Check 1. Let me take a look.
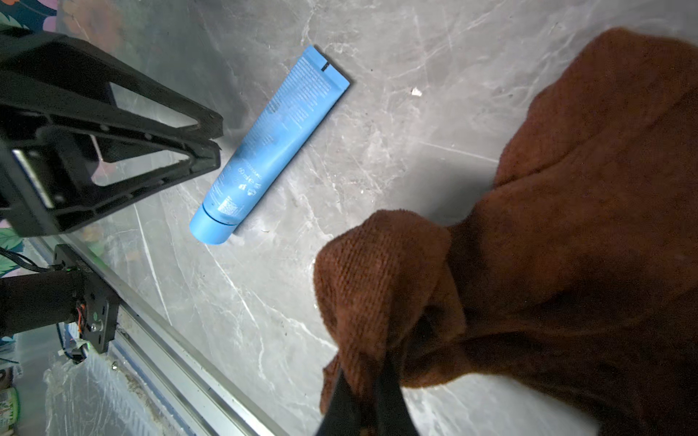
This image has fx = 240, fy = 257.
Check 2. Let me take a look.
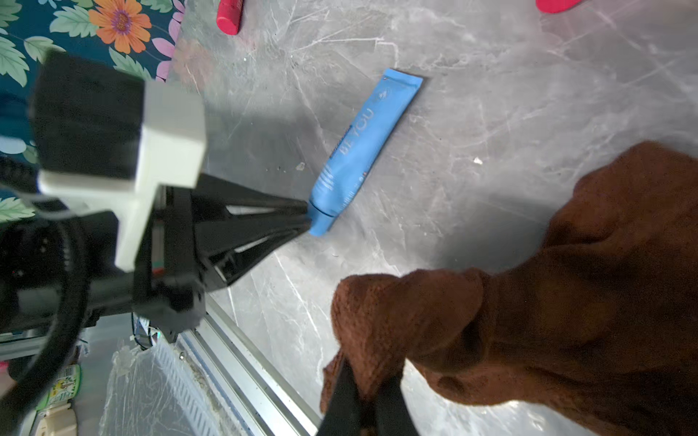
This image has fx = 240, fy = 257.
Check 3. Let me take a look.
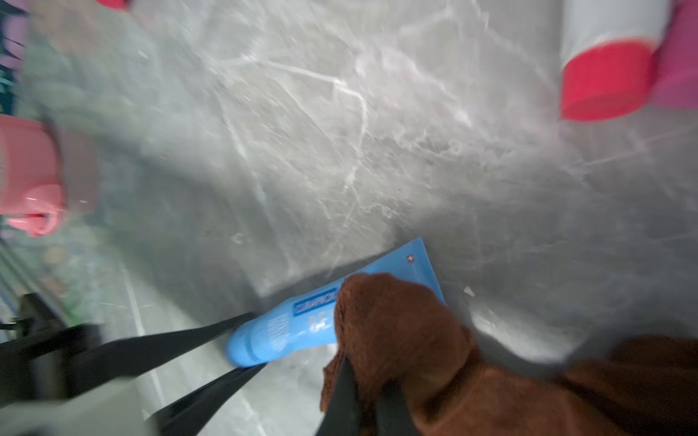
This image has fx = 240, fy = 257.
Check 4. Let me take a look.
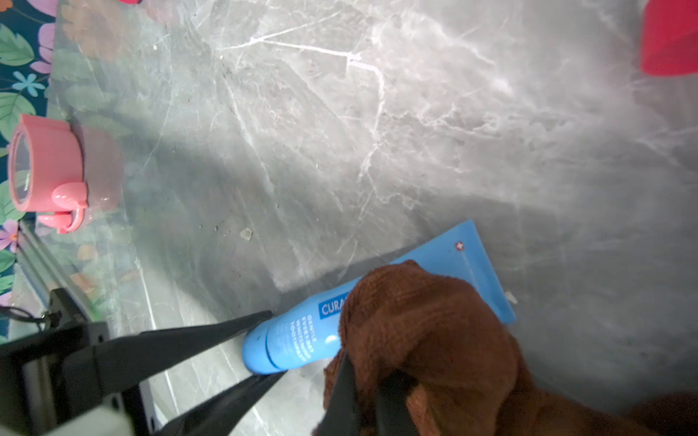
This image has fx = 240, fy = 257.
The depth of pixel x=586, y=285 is 10 cm.
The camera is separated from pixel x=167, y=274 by 24 cm.
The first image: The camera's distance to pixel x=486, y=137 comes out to 12 cm.
